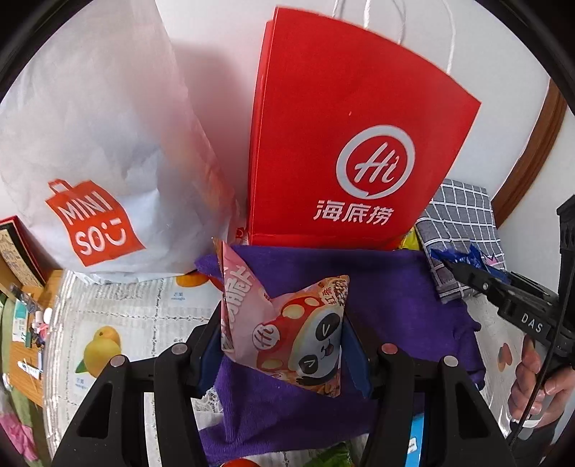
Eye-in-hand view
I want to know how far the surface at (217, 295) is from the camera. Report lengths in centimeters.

24.0 cm

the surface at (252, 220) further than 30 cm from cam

No

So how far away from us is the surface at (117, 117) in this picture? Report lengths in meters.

0.083 m

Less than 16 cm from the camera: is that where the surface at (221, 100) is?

No

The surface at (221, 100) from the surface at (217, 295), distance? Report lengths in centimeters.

22.8 cm

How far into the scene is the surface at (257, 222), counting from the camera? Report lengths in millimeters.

231 mm

